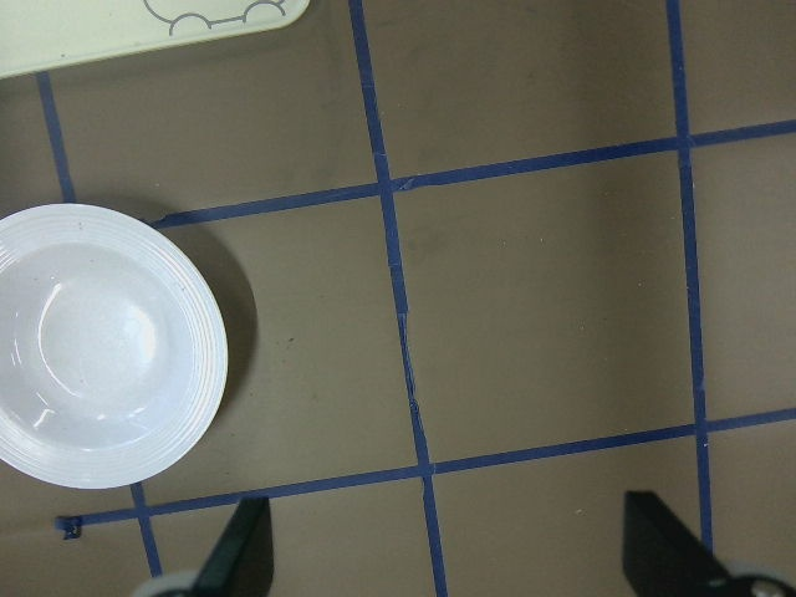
**Question:** Quick one: fingertip distance to the plate at (115, 338)?
**Answer:** Approx. 395 millimetres.

